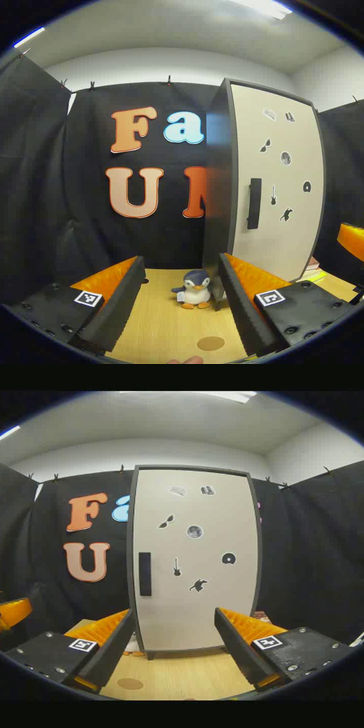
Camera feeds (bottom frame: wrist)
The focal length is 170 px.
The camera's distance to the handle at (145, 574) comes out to 42.4 cm.
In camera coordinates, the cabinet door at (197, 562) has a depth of 44.9 cm.
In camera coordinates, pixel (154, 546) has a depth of 44.0 cm.
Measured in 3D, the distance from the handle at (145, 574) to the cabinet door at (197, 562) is 14.9 cm.
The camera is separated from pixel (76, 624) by 82.0 cm.
